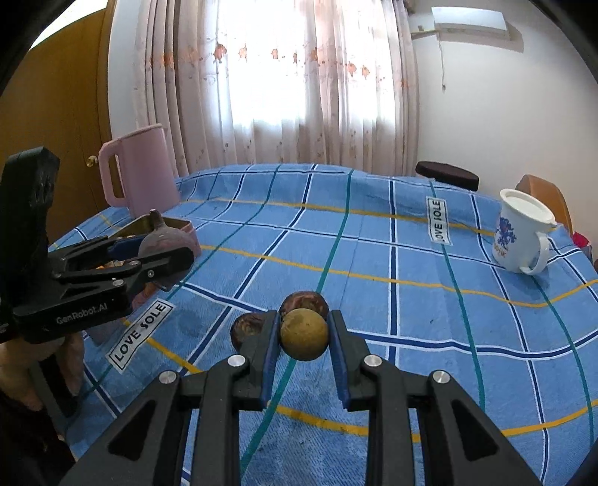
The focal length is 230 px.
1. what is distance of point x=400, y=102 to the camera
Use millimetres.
1624 millimetres from the camera.
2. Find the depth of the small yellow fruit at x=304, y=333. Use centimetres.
10.4 centimetres, roughly.
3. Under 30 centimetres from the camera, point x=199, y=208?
No.
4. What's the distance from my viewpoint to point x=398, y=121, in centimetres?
I'd estimate 172.2 centimetres.
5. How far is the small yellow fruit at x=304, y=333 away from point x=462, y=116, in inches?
Best guess: 100.9 inches.
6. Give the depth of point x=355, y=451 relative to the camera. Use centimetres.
Approximately 10.0 centimetres.
